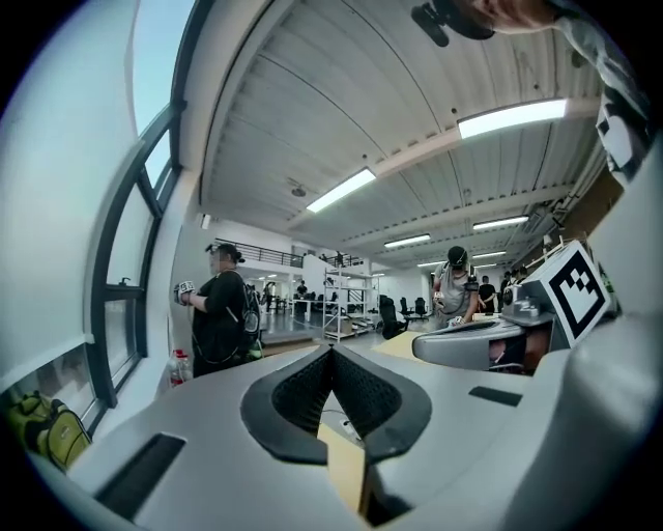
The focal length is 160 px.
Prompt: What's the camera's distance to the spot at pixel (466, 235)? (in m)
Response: ~3.53 meters

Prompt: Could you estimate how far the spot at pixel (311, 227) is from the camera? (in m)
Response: ~3.74 meters

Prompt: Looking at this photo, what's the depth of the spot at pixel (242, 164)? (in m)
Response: ~1.76 meters

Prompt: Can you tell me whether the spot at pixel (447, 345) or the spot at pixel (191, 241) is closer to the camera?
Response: the spot at pixel (447, 345)

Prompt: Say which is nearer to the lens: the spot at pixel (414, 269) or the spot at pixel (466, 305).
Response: the spot at pixel (466, 305)

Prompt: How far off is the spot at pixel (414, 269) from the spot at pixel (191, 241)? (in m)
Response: ~6.11 meters

